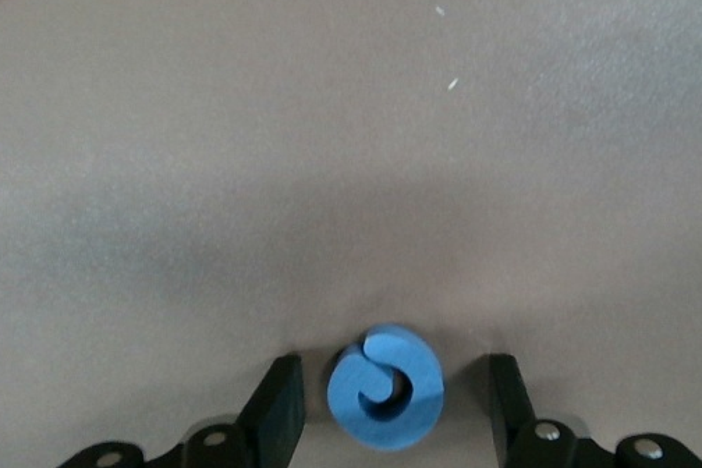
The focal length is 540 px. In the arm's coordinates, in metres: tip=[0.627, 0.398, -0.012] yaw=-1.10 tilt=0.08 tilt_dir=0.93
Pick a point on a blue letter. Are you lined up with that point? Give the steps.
Blue letter: at (386, 389)
Spot straight below the gripper: (393, 380)
Offset right in the picture ≈ 0.000 m
Offset up in the picture ≈ 0.004 m
Picture right, in the arm's axes = (cos(yaw), sin(yaw)) = (cos(-1.10), sin(-1.10)) = (0.454, -0.891)
Picture up, in the arm's axes = (-sin(yaw), cos(yaw)) = (0.891, 0.454)
Move = offset right * picture right + offset up * picture up = 0.000 * (0.454, -0.891) + 0.004 * (0.891, 0.454) = (0.004, 0.002) m
New position = tip + move = (0.627, 0.398) + (0.004, 0.002) = (0.631, 0.400) m
Distance to move = sqrt(0.004^2 + 0.002^2) = 0.004 m
Lined up (within 0.02 m)? 0.004 < 0.02, so yes
